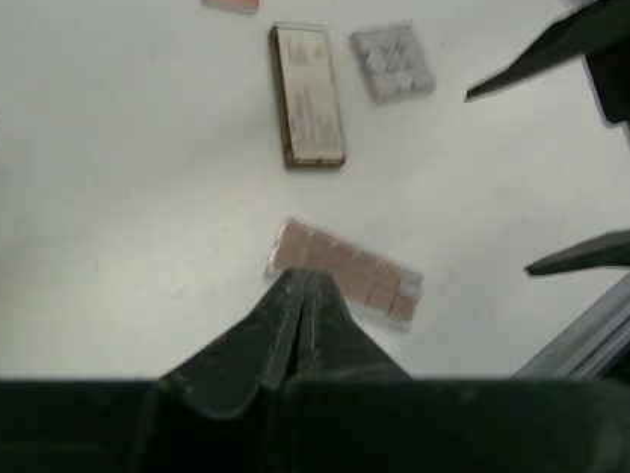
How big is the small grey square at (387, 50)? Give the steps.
Actual size ≈ 7.1 cm
Opposite edges: (377, 26), (406, 97)
Apparent size = √((406 − 377)² + (97 − 26)²) = 77 px
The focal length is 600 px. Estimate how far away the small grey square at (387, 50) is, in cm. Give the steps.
Depth = focal length × actual size ÷ apparent size = 600 × 7.1 ÷ 77 = 55.3 cm
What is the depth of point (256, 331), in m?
0.102
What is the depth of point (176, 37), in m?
0.487
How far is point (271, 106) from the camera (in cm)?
50.1
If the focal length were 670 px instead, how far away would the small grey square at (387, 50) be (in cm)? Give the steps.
Depth = focal length × actual size ÷ apparent size = 670 × 7.1 ÷ 77 = 61.8 cm
